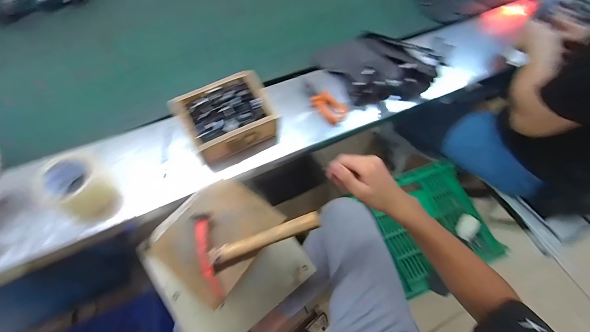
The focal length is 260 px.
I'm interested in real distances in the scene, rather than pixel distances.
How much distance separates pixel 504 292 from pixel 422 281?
29.8cm

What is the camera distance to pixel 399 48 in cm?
69.0

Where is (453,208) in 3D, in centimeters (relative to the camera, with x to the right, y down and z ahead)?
(46.3, 12.5, 77.1)

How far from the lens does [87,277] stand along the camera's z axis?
1054mm

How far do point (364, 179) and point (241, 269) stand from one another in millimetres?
251

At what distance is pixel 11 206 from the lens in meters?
0.499

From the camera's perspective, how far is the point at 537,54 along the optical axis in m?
0.640

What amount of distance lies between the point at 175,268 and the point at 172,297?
17.2 cm

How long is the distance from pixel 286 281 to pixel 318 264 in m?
0.126

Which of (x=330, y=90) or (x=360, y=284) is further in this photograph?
(x=330, y=90)

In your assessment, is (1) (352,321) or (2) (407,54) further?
(2) (407,54)

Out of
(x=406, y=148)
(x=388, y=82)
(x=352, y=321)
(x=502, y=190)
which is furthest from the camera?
(x=406, y=148)

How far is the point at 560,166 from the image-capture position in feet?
2.334

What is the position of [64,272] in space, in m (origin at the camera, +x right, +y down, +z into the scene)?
(-0.891, 0.413, 1.022)

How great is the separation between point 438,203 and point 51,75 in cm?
116.1

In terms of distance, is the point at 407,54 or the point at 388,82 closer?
the point at 388,82

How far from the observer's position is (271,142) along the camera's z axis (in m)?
0.605

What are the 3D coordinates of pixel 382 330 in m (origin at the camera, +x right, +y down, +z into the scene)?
(0.171, 0.321, 0.514)

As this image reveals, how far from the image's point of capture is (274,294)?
54.7 centimetres

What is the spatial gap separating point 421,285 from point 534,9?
0.968 metres

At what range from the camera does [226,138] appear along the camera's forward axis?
0.528 m

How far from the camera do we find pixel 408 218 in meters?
0.405

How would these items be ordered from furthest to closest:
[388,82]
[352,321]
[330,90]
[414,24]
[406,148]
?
1. [406,148]
2. [414,24]
3. [330,90]
4. [388,82]
5. [352,321]
